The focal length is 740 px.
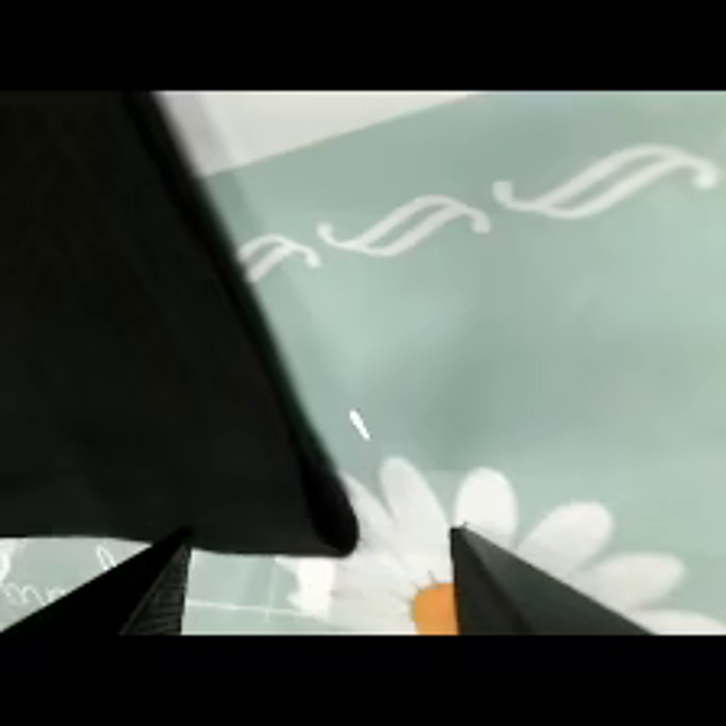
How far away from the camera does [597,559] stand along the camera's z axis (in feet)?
0.613

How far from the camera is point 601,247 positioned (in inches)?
5.59

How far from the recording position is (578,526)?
18.3 centimetres

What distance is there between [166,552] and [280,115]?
0.328 ft

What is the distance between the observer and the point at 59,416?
242mm

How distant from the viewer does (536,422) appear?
171mm

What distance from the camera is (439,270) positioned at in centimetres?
15.7

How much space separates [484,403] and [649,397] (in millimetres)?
35

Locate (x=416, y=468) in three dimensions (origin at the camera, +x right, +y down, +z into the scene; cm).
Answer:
(2.6, 1.7, 19.2)

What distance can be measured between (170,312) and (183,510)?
78mm

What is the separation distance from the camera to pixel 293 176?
158 mm

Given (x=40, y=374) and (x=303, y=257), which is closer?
(x=303, y=257)

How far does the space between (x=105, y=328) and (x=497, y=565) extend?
122mm

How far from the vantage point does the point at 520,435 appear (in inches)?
6.86

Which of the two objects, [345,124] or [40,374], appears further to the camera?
[40,374]

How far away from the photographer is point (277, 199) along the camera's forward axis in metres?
0.162

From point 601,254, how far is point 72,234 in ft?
0.420

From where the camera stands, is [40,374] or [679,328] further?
[40,374]

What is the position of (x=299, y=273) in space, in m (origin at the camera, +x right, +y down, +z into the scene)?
(-0.004, -0.030, 0.171)

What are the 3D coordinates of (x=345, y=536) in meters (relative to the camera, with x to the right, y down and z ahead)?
(0.009, 0.040, 0.221)

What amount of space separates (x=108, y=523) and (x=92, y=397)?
6.1 cm
